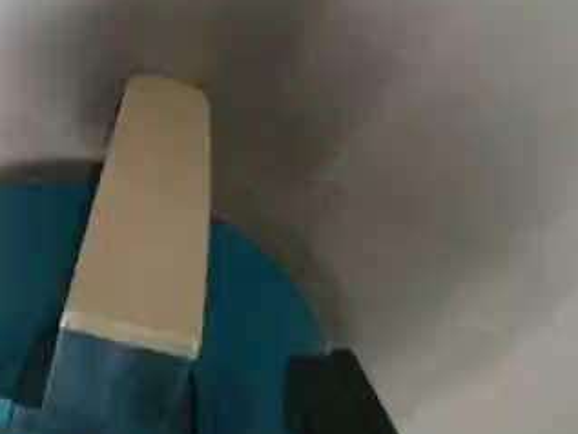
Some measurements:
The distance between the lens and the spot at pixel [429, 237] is 32.2 cm.
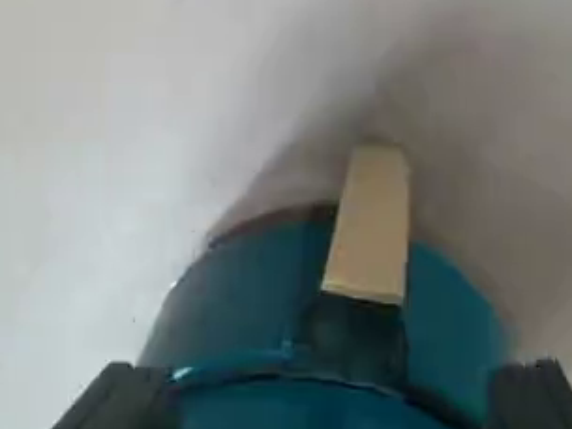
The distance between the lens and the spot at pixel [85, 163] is 45.6 cm.
